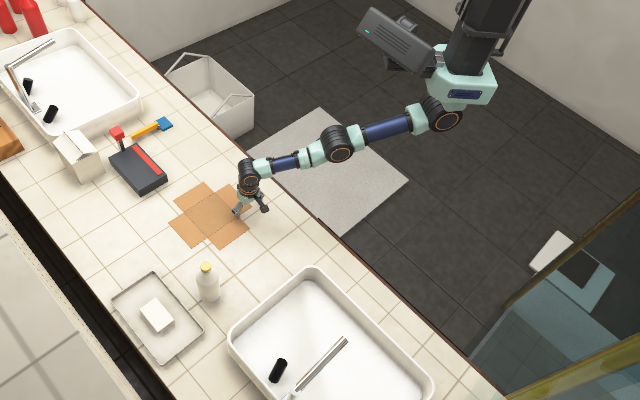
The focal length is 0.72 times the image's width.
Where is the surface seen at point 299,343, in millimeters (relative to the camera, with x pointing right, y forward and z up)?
(-65, 1475, -456)

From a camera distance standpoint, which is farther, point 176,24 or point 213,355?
point 176,24

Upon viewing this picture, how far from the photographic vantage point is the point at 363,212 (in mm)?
2876

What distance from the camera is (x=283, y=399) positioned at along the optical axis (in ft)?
4.489

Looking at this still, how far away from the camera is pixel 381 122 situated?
4.964 ft

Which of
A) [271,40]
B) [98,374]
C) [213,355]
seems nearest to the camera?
[98,374]

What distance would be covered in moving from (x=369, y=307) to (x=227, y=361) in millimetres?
497

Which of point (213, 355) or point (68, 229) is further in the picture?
point (68, 229)

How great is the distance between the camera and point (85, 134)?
1777 mm

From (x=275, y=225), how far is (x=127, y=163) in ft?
1.964

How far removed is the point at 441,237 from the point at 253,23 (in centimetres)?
233.2

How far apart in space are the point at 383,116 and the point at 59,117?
7.176 ft

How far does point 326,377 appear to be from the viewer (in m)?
1.427

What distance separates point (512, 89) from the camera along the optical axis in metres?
3.798

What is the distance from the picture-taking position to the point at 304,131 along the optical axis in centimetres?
319.2

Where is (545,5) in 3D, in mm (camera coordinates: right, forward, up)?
(1683, 3468, 1452)

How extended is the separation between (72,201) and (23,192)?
17.4 cm

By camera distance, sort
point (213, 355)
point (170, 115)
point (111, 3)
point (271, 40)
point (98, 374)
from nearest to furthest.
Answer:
1. point (98, 374)
2. point (213, 355)
3. point (170, 115)
4. point (111, 3)
5. point (271, 40)

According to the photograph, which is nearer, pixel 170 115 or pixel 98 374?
pixel 98 374

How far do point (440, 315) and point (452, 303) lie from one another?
0.111m

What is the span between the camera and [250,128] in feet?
10.324

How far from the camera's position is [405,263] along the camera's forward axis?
2739mm

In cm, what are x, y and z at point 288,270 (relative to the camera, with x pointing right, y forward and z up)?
(-11.0, 162.2, -24.6)
